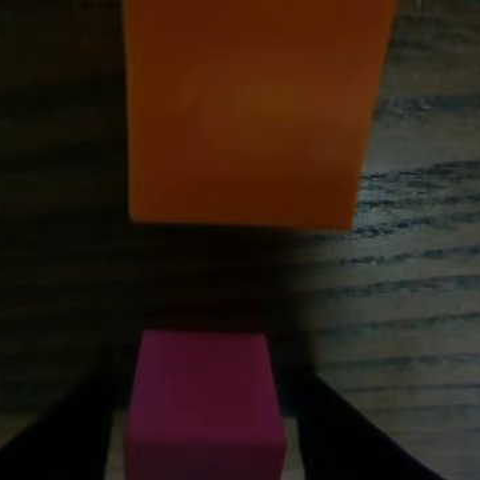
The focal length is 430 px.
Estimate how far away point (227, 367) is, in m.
0.08
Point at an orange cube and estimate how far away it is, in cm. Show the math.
Location: (254, 71)
Edge pixels: (128, 114), (371, 114)
Span in the image = 371 - 128 = 243 px
Physical span ≈ 2.5 cm
Depth = focal length · physical span / span in the image = 430 · 2.5 / 243 = 4.4 cm
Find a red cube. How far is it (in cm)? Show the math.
Location: (203, 434)
Edge pixels: (131, 405), (278, 405)
Span in the image = 278 - 131 = 147 px
Physical span ≈ 2.4 cm
Depth = focal length · physical span / span in the image = 430 · 2.4 / 147 = 7.0 cm
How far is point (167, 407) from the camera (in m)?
0.07
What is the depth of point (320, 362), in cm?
9.2
